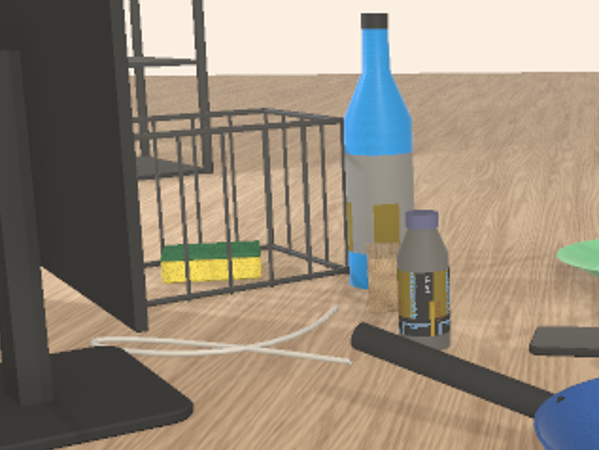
Can you tell me which is farther away, the bottle near (x=424, y=282) or the monitor near (x=46, y=137)?
A: the monitor
B: the bottle
=> B
I'm wondering how far the bottle near (x=424, y=282) is from the monitor near (x=46, y=137).
A: 35.5cm
B: 19.6cm
=> A
Say the depth of the spot at pixel (x=522, y=441).
A: 172.9cm
B: 18.9cm
C: 39.5cm
D: 82.7cm
=> D
Find the distance between the spot at pixel (x=346, y=362) and the spot at pixel (x=161, y=409).
A: 13.1cm
B: 9.2cm
C: 26.8cm
D: 18.7cm
=> D
Work out how far the spot at pixel (x=552, y=407) is from the camera's viewpoint.
A: 42.4cm
B: 12.8cm
C: 77.3cm
D: 23.3cm
=> C
